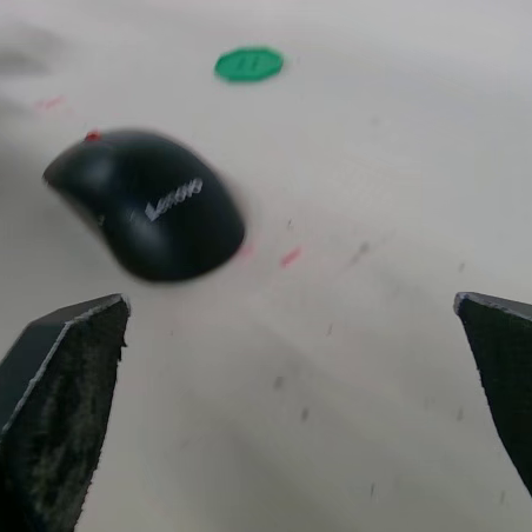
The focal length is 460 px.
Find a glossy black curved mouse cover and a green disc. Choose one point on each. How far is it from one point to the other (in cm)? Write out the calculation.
Glossy black curved mouse cover: pixel (163, 211), depth ≈ 18.8 cm
Green disc: pixel (250, 64), depth ≈ 30.6 cm
Difference across the image ≈ 12.1 cm
Depth difference = 30.6 - 18.8 = 11.8 cm
Total distance = √(difference across the image² + depth difference²) = √(12.1² + 11.8²) = 16.9 cm
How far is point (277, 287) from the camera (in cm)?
18.1
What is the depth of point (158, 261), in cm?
18.6
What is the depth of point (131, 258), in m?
0.189
